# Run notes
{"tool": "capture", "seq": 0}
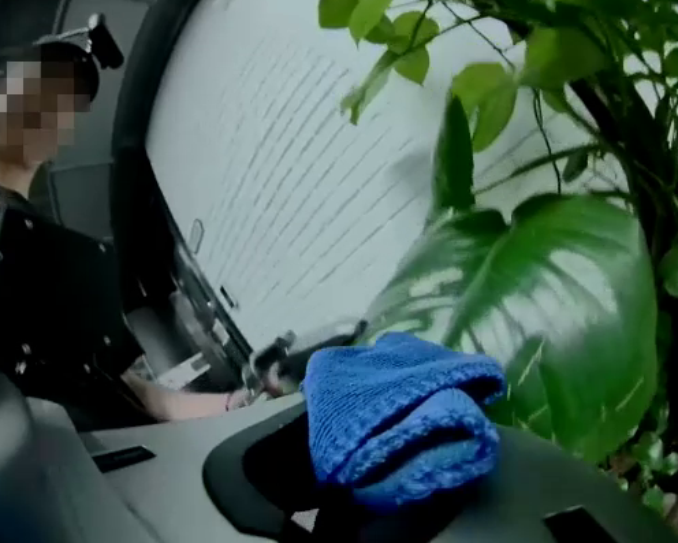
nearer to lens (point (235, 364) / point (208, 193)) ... point (208, 193)
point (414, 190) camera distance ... 0.592 m
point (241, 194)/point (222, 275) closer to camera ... point (241, 194)
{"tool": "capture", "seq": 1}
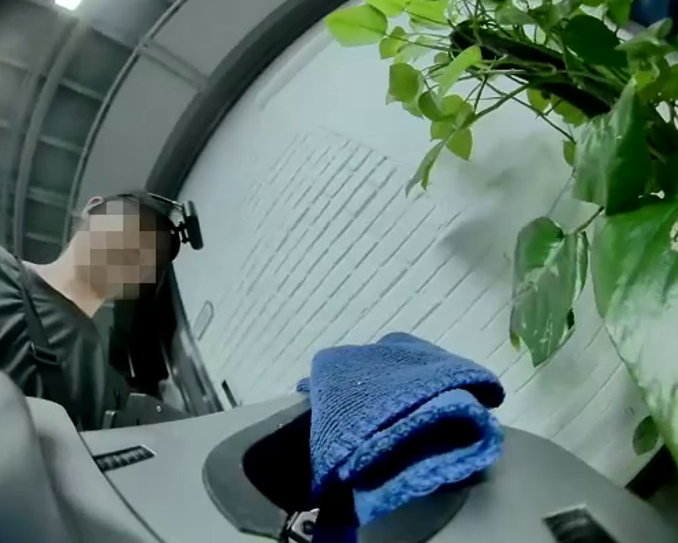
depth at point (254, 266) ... 0.958 m
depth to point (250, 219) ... 1.034 m
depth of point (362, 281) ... 0.683 m
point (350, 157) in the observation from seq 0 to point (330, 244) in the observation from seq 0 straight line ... 0.317 m
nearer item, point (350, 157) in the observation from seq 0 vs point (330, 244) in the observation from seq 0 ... point (350, 157) in the observation from seq 0
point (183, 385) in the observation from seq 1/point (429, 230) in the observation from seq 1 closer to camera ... point (429, 230) in the observation from seq 1
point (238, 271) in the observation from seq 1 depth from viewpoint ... 1.019 m
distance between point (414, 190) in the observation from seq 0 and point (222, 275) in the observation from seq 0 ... 1.212 m
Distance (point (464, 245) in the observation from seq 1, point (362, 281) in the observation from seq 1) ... 0.333 m
